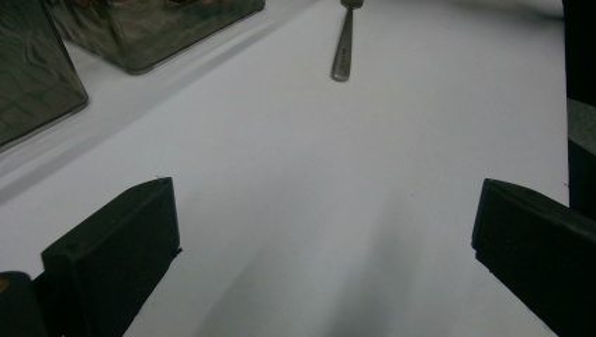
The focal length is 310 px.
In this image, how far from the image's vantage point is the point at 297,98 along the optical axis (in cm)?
20.2

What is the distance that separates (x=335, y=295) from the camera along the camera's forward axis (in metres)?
0.12

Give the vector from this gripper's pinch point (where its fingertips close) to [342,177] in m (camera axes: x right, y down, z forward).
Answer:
(0.014, -0.001, 0.050)

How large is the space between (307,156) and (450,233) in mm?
82

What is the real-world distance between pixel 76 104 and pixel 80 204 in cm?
6.9

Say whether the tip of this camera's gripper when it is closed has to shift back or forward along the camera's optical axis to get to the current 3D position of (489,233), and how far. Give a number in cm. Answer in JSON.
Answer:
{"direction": "back", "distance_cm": 3.7}

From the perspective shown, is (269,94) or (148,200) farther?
(269,94)

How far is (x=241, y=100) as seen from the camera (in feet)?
0.64

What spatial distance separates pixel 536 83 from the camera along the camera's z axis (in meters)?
0.25

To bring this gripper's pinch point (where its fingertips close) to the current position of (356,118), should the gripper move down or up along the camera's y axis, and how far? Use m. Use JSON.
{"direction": "up", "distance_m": 0.038}

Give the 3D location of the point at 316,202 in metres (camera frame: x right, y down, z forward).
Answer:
(0.010, 0.017, 0.151)

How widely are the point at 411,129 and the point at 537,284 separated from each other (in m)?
0.14

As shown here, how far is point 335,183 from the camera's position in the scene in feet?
0.53

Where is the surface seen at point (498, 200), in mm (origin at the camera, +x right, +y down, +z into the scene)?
(49, 8, 73)

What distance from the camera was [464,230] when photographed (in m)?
0.15

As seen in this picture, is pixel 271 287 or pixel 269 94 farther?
pixel 269 94

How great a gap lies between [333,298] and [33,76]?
17.6cm

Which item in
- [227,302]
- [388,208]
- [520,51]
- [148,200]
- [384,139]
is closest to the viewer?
[148,200]

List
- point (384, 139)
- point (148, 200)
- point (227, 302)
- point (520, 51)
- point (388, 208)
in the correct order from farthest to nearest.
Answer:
point (520, 51), point (384, 139), point (388, 208), point (227, 302), point (148, 200)

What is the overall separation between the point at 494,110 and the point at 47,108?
11.02 inches

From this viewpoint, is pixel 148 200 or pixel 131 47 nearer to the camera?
pixel 148 200

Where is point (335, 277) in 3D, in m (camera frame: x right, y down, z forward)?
(0.016, 0.046, 0.128)

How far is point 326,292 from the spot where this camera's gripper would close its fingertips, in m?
0.05

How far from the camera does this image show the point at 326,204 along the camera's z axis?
0.15 m

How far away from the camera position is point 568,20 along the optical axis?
343 millimetres

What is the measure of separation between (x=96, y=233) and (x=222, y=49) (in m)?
0.20

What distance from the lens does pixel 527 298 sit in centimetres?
6.7
